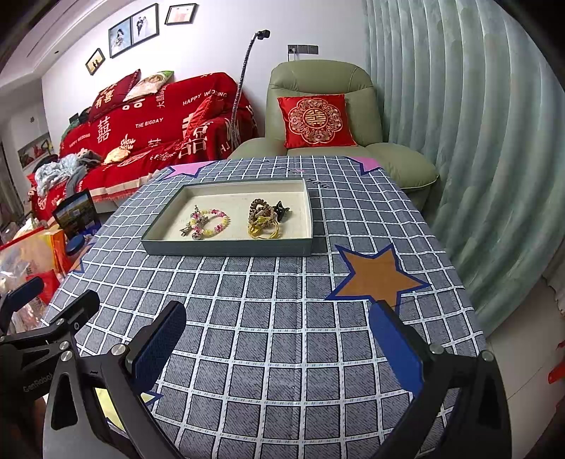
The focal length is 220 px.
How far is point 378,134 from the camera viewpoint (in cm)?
119.7

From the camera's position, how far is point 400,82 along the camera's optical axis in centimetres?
89.4

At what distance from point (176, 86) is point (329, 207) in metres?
1.80

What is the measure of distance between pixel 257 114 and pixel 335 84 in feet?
2.44

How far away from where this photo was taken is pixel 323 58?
1318mm

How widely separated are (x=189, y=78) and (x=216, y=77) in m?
0.28

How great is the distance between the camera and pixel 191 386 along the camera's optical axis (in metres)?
0.18

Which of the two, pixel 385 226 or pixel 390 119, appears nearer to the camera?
pixel 385 226

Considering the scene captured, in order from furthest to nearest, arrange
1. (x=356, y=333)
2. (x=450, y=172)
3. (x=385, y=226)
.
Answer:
(x=450, y=172)
(x=385, y=226)
(x=356, y=333)

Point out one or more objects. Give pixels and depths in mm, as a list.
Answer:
- black clip (281, 208): 395 mm

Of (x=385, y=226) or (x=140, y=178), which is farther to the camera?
(x=140, y=178)

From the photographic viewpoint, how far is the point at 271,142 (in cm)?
105.4

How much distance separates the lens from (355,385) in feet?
0.58

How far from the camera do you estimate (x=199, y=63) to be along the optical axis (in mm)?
1361

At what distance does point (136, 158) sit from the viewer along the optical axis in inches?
48.67

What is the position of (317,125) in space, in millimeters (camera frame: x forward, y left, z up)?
(1077, -228, 648)

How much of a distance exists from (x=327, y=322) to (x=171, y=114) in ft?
6.22

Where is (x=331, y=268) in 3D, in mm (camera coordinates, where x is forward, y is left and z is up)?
(306, -79, -39)
